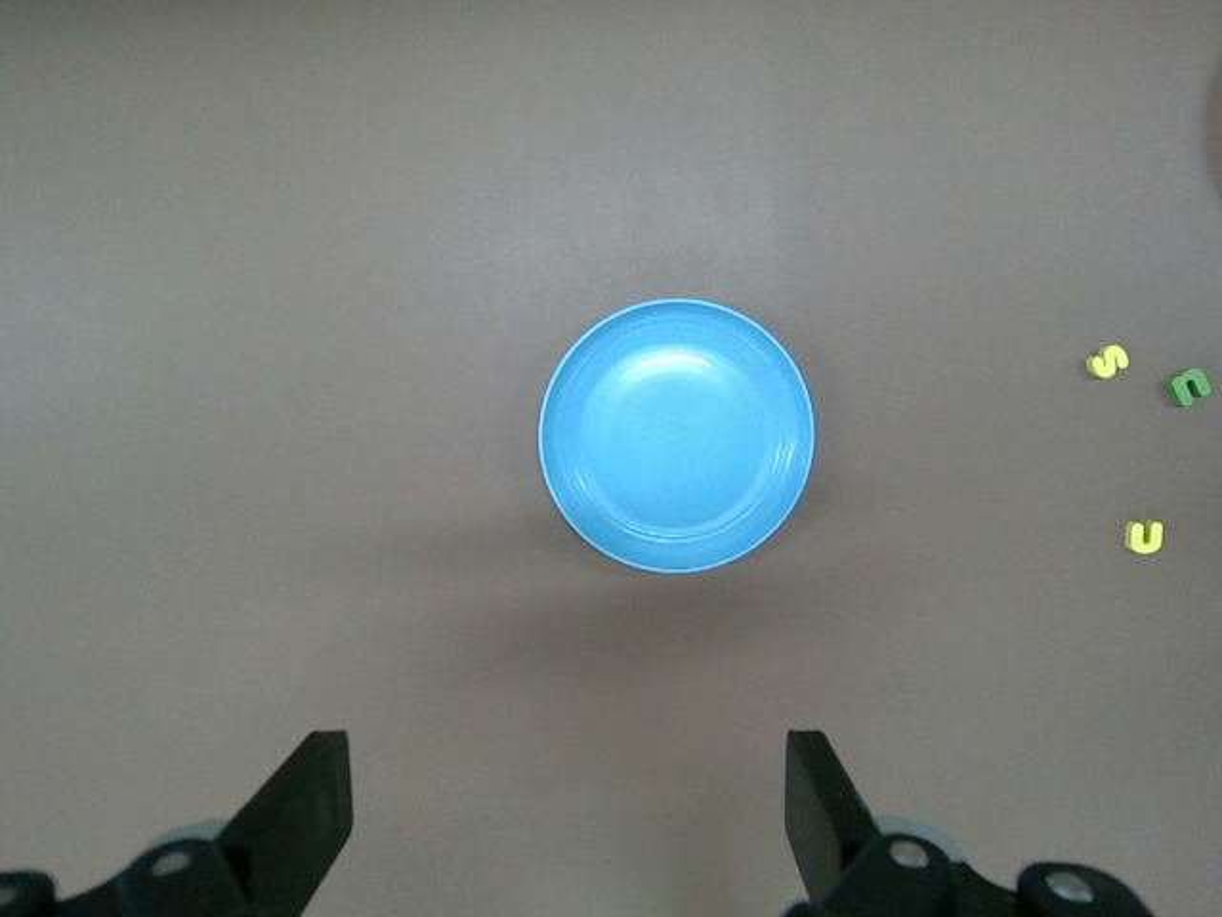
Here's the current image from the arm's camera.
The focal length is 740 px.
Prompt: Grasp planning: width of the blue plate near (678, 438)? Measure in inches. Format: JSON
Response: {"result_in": 7.8}

